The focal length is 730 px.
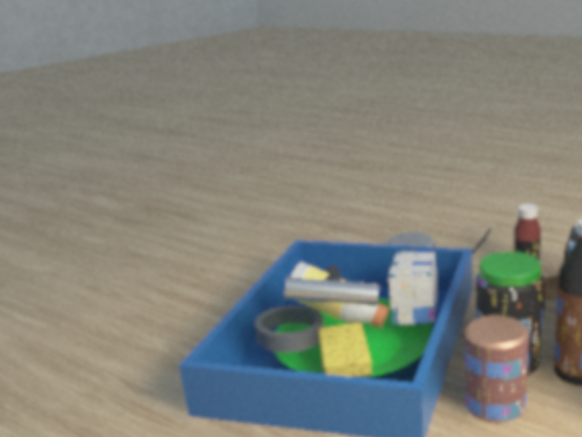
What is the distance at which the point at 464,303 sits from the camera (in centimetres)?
108.2

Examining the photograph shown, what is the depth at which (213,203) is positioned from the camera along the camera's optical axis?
171.0 cm

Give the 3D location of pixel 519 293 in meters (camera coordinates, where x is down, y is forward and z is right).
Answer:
(0.091, 0.866, 0.279)

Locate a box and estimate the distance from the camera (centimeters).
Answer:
(413,288), 98.9 centimeters

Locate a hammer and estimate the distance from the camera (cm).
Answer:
[331,290], 86.8 cm

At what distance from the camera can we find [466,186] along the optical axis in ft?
5.418

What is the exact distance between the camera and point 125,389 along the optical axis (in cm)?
100.8

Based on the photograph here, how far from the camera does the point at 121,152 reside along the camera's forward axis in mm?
2224

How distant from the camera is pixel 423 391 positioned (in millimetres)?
805

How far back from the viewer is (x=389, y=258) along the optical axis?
118.4cm

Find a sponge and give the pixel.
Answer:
(346,352)

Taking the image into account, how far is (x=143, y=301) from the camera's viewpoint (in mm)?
1260
